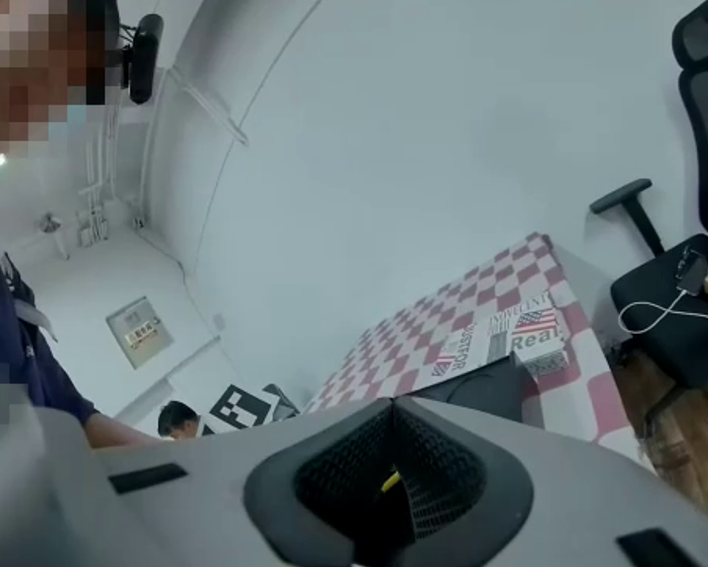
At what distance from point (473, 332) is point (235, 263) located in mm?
1671

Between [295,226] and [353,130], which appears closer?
[353,130]

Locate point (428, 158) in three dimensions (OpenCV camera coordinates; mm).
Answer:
(262, -463, 780)

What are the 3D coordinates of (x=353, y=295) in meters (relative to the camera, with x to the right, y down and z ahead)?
(-0.005, 0.061, 1.235)

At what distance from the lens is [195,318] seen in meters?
2.176

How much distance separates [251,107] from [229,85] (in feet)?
0.911

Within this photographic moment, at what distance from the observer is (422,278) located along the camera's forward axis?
0.999m

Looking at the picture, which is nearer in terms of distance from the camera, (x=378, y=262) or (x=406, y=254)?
(x=406, y=254)

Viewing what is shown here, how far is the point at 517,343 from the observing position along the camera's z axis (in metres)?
0.318

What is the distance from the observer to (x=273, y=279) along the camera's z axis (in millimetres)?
1516

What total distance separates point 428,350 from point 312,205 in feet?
2.835

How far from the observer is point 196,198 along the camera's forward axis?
163.9 cm

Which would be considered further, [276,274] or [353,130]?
[276,274]

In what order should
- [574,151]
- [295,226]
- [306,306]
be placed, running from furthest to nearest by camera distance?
[306,306] > [295,226] > [574,151]

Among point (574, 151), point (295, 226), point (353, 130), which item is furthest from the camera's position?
point (295, 226)

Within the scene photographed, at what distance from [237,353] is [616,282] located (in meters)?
2.836

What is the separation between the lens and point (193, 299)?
2.235 meters

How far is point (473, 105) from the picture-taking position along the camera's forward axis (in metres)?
0.622

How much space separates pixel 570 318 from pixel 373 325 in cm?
100.8

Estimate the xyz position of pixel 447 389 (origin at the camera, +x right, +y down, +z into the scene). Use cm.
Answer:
(13.5, 16.0, 31.7)

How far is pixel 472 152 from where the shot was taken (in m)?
0.693

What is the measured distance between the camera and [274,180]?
118.7 cm

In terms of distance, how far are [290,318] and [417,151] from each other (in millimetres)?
1272
